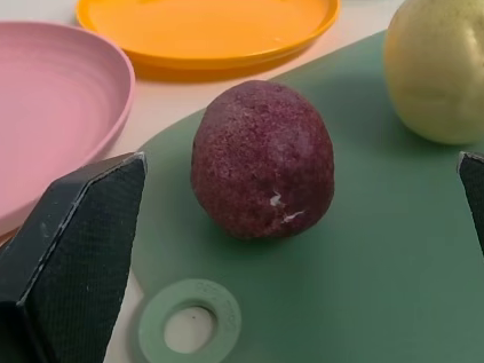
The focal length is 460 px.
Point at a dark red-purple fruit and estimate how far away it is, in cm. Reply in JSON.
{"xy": [263, 149], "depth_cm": 15.2}
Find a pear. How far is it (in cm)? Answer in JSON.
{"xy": [466, 40], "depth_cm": 18.2}
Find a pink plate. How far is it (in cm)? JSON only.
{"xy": [8, 104], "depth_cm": 25.5}
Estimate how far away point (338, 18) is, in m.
0.360
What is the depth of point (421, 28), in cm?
19.2
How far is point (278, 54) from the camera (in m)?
0.290
